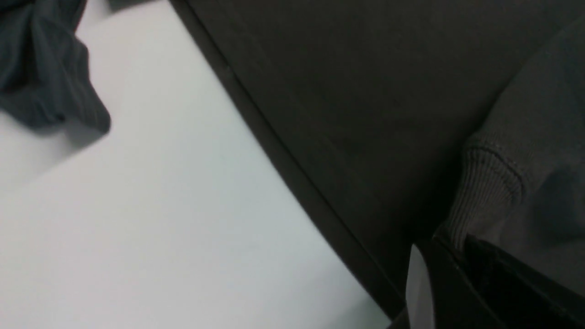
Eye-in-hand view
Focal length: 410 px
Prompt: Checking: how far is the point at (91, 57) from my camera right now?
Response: approximately 24.3 centimeters

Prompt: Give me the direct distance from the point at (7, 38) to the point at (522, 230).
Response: approximately 29.2 centimeters

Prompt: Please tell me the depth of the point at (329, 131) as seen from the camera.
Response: approximately 22.5 centimeters

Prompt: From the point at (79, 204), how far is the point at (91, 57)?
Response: approximately 8.7 centimeters

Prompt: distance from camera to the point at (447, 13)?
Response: approximately 23.4 centimeters

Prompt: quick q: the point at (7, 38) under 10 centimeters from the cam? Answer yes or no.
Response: no

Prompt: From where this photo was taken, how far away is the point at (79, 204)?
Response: approximately 22.8 centimeters

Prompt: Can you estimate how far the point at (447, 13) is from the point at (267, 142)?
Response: approximately 12.5 centimeters

